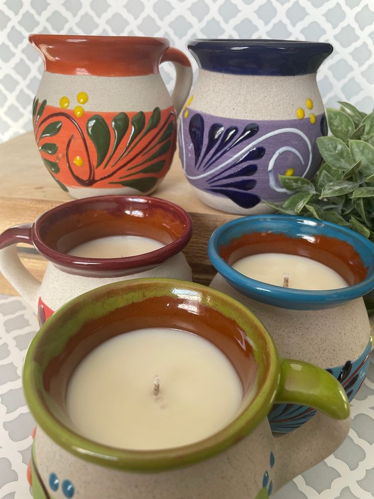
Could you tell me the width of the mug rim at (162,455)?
88 mm
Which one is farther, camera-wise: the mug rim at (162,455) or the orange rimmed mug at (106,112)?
the orange rimmed mug
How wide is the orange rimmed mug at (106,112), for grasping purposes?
98 mm
